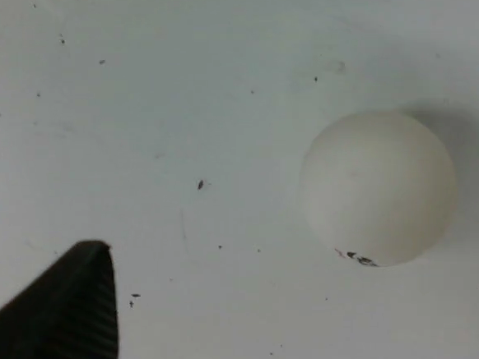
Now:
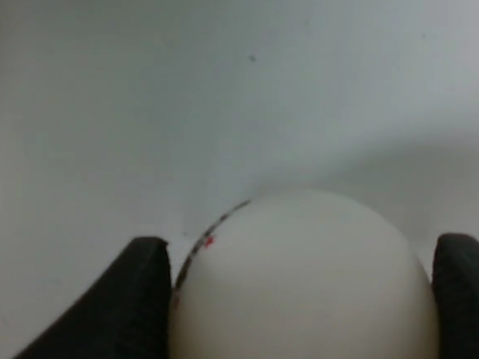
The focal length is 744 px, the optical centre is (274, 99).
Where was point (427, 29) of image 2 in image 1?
out of view
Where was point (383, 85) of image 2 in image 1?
out of view
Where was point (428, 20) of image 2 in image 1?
out of view
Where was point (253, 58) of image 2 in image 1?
out of view
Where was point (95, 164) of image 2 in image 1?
out of view
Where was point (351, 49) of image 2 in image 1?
out of view
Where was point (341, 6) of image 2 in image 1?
out of view
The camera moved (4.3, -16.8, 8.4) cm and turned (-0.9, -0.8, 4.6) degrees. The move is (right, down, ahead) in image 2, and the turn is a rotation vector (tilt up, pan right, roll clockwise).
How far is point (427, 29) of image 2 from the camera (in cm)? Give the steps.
In image 1: out of view, so can't triangulate
Depth by eye ≈ 14.1 cm
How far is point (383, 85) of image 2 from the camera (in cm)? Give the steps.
In image 1: out of view, so can't triangulate
Depth by eye ≈ 14.1 cm
